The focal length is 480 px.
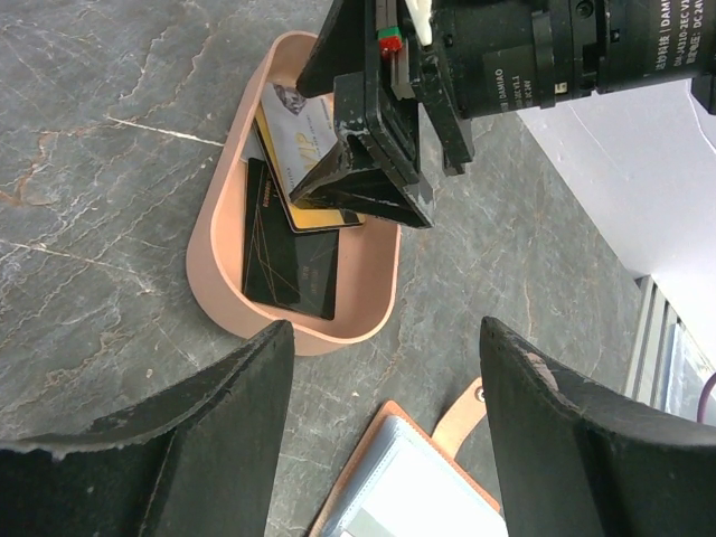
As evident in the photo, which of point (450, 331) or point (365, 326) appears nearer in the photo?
point (365, 326)

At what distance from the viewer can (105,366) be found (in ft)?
0.682

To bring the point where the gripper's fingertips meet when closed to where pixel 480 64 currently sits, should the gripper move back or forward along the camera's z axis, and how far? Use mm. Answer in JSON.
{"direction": "forward", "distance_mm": 32}

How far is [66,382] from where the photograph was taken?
0.198 metres

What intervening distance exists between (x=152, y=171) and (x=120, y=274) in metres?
0.058

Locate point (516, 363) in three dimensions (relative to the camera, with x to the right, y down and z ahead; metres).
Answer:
(0.035, 0.021, 0.104)

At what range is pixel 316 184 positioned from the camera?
0.236 m

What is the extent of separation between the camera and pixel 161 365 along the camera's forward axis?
22.0 centimetres

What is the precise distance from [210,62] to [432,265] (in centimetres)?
19.6

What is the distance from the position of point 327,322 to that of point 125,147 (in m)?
0.136

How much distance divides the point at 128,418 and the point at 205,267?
0.462 ft

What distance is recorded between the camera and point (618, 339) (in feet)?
1.582

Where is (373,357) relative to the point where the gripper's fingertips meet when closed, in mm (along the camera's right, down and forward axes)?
(1, 34, 141)

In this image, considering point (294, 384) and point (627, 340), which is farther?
point (627, 340)

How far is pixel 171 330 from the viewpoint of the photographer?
22.9 cm

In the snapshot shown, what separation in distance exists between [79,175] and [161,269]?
0.182 feet

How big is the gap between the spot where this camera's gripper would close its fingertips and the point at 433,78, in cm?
8.9

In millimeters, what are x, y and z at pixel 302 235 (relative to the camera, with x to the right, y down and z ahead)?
(-31, -19, 282)

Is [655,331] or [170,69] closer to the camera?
[170,69]

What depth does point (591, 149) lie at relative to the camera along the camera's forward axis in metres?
0.547

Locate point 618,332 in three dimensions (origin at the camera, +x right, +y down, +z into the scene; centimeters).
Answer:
(27.3, 6.8, 48.7)

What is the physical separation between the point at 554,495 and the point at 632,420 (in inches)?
0.79

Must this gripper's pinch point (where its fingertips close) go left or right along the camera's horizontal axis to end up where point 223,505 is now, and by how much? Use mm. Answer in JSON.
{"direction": "left", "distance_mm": 33}

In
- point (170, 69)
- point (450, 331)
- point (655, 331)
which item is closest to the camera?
point (170, 69)

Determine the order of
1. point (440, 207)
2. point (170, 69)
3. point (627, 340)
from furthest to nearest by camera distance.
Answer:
point (627, 340) → point (440, 207) → point (170, 69)

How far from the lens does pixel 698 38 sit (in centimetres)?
15.9

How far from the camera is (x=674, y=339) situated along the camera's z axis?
0.564 metres
